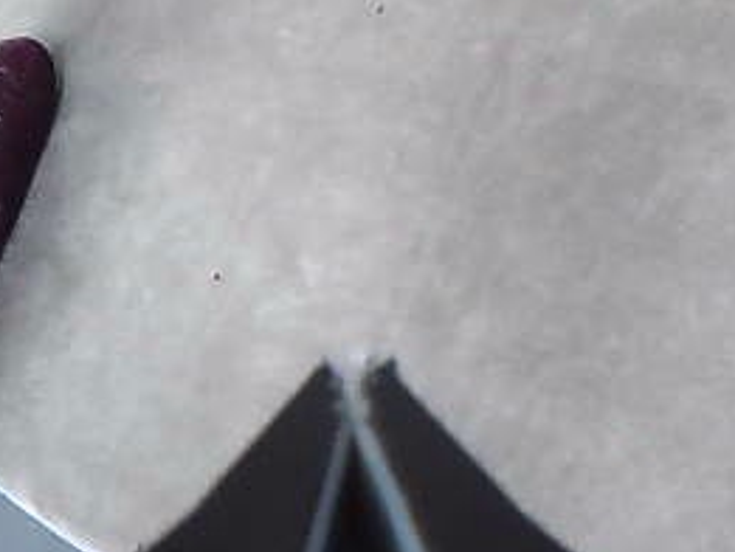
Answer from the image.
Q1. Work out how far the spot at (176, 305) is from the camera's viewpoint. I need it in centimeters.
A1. Roughly 56.4 cm

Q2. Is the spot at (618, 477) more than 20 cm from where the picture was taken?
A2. Yep

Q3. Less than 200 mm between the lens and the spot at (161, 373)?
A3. Nope

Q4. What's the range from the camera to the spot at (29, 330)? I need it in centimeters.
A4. Roughly 61.8 cm

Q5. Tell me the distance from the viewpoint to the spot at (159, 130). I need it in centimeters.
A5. Roughly 61.3 cm

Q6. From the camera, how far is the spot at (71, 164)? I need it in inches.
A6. Roughly 25.3 in

